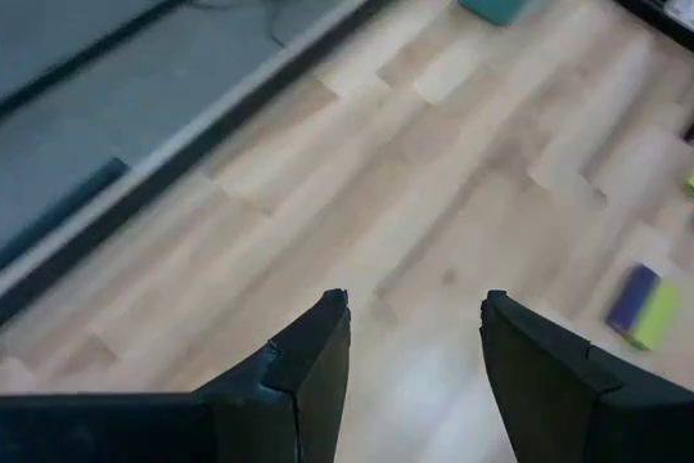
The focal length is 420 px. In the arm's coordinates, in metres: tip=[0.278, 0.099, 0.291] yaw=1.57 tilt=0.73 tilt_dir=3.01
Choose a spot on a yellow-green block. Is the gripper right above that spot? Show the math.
Yellow-green block: at (659, 314)
Going straight down, the gripper lands at: (355, 373)
Offset right in the picture ≈ 0.309 m
Offset up in the picture ≈ 0.055 m
Picture right, in the arm's axes = (cos(yaw), sin(yaw)) = (cos(1.57), sin(1.57)) = (0.001, 1.000)
Picture up, in the arm's axes = (-sin(yaw), cos(yaw)) = (-1.000, 0.001)
Move = offset right × picture right + offset up × picture up = 0.309 × (0.001, 1.000) + 0.055 × (-1.000, 0.001) = (-0.055, 0.309) m
Target = tip + move = (0.278, 0.099) + (-0.055, 0.309) = (0.223, 0.408) m
Distance to move = √((-0.055)² + 0.309²) = 0.314 m
Lined up (within 0.02 m)? 0.314 ≥ 0.02, so no
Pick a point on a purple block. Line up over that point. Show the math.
Purple block: at (641, 278)
Going straight down, the gripper lands at: (355, 373)
Offset right in the picture ≈ 0.298 m
Offset up in the picture ≈ 0.093 m
Picture right, in the arm's axes = (cos(yaw), sin(yaw)) = (cos(1.57), sin(1.57)) = (0.001, 1.000)
Picture up, in the arm's axes = (-sin(yaw), cos(yaw)) = (-1.000, 0.001)
Move = offset right × picture right + offset up × picture up = 0.298 × (0.001, 1.000) + 0.093 × (-1.000, 0.001) = (-0.093, 0.298) m
Target = tip + move = (0.278, 0.099) + (-0.093, 0.298) = (0.185, 0.397) m
Distance to move = √((-0.093)² + 0.298²) = 0.312 m
Lined up before the move (within 0.02 m)? 0.312 ≥ 0.02, so no
